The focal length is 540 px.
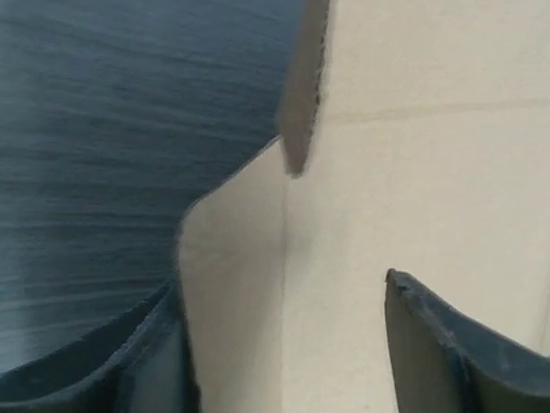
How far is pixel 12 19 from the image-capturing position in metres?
0.18

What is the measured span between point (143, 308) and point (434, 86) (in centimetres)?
15.5

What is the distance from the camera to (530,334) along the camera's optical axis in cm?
31.4

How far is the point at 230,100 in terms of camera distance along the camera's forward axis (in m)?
0.24

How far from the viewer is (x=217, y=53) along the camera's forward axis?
9.23 inches

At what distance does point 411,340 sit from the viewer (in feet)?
0.34

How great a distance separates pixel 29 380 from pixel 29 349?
5.34 inches

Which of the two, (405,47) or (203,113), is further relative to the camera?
(203,113)

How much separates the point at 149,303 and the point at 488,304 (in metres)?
0.22

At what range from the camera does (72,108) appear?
0.641 feet

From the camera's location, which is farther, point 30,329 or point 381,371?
point 381,371

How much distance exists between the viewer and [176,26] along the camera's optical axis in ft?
0.72

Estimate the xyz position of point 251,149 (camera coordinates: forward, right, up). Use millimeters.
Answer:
(251, -11, 27)

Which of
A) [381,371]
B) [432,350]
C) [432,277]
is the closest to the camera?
[432,350]

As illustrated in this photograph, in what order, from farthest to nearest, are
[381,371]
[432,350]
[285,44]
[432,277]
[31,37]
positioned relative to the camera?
[285,44] → [432,277] → [381,371] → [31,37] → [432,350]

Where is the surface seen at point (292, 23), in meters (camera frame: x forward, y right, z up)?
(0.263, 0.009, 0.089)

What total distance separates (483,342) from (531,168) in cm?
22.2

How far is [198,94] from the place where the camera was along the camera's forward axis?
23.0 centimetres

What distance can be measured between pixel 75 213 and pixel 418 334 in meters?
0.14

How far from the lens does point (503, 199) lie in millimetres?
268

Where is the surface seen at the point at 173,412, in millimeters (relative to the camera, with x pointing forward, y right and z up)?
(99, -18, -38)

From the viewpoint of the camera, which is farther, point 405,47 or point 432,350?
point 405,47
